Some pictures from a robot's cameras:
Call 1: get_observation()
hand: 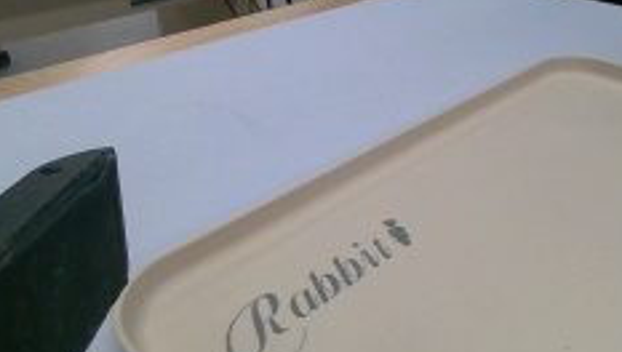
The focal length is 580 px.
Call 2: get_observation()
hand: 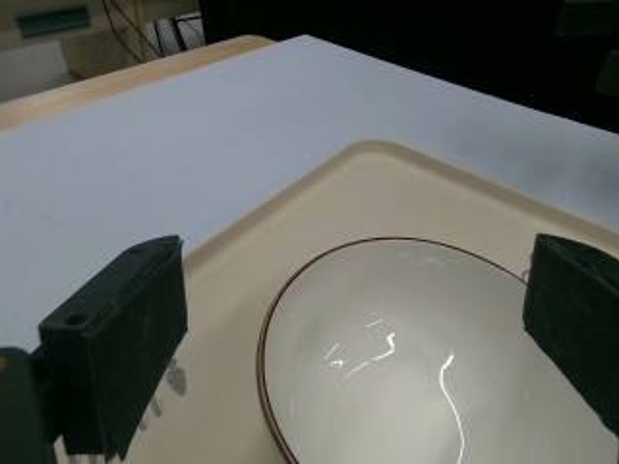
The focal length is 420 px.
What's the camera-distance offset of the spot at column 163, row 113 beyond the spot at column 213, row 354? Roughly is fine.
Relative to the camera, the spot at column 163, row 113 is deeper than the spot at column 213, row 354 by 0.18 meters.

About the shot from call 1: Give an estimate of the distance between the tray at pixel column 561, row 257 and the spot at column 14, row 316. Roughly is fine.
The distance separating the tray at pixel column 561, row 257 and the spot at column 14, row 316 is roughly 0.23 meters.

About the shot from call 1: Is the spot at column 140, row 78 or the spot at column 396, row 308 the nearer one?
Between the spot at column 140, row 78 and the spot at column 396, row 308, the one more in the foreground is the spot at column 396, row 308.

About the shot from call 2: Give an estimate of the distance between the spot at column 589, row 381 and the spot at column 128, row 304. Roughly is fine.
The vector from the spot at column 589, row 381 to the spot at column 128, row 304 has a length of 0.09 meters.

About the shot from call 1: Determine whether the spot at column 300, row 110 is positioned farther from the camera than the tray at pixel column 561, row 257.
Yes

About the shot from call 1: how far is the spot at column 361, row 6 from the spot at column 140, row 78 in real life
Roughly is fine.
The spot at column 140, row 78 and the spot at column 361, row 6 sit about 0.25 meters from each other.

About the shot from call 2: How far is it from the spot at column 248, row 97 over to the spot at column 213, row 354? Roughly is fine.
The spot at column 213, row 354 lies at a distance from the spot at column 248, row 97 of about 0.29 meters.

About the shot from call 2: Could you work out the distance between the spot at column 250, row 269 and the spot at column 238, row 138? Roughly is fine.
Taking depth into account, the spot at column 250, row 269 and the spot at column 238, row 138 are 0.16 meters apart.

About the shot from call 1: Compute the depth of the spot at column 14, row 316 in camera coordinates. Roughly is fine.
The distance between the lens and the spot at column 14, row 316 is 0.07 meters.

